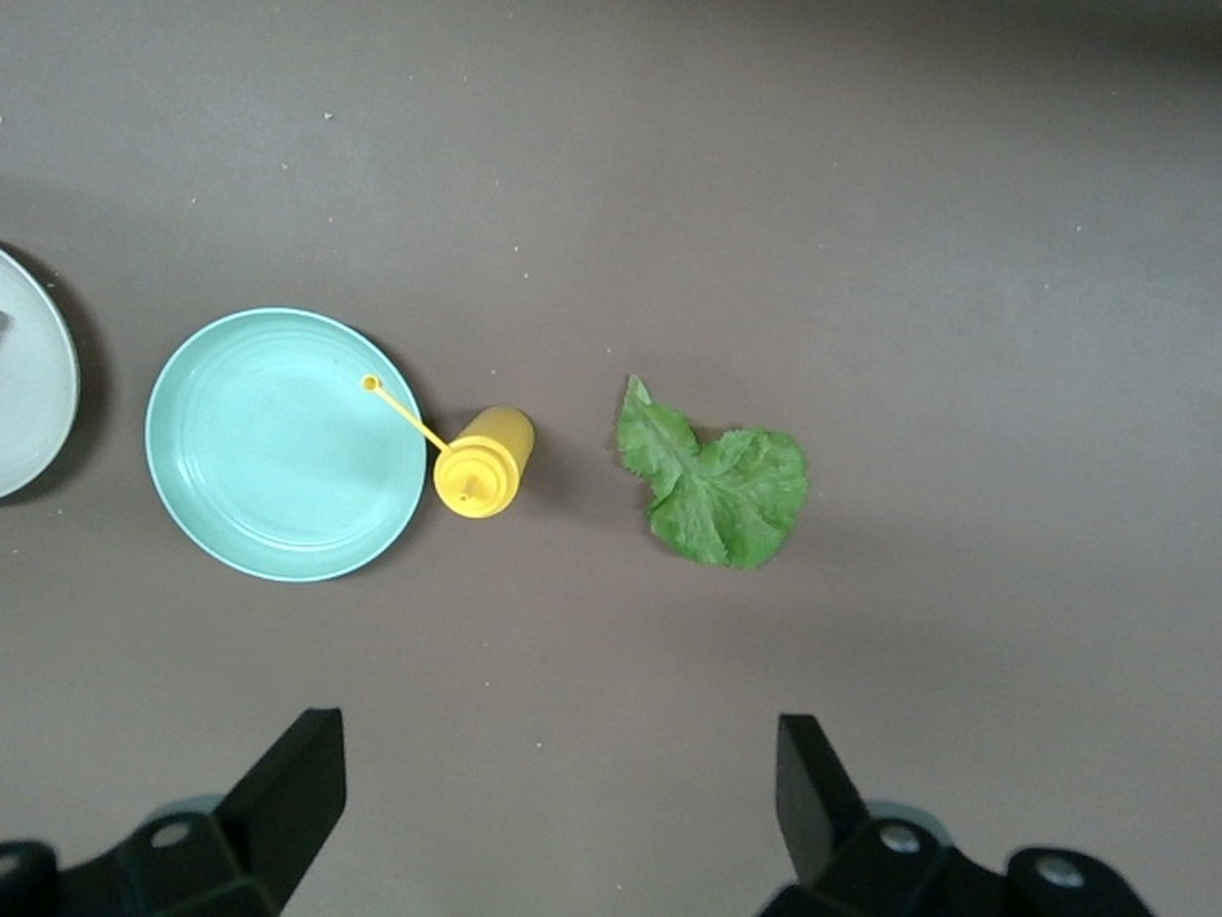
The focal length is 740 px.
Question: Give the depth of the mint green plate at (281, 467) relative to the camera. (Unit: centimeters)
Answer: 54.7 cm

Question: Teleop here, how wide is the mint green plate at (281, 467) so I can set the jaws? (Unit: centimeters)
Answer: 19.8 cm

